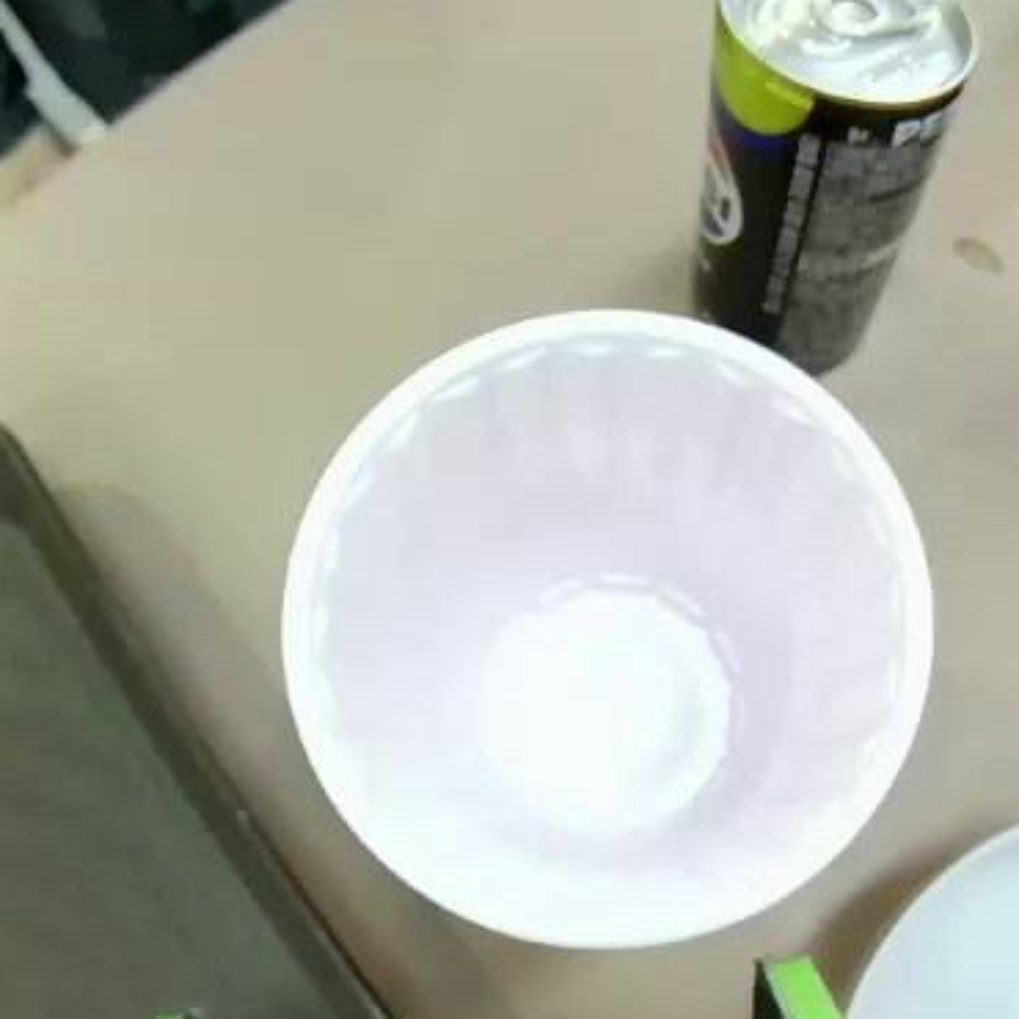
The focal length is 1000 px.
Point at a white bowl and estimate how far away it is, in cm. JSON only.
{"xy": [610, 596], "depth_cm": 23.6}
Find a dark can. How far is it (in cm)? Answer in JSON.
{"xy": [841, 45], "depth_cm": 14.5}
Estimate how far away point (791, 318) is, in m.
0.222
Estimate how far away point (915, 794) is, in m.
0.223
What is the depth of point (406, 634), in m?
0.190
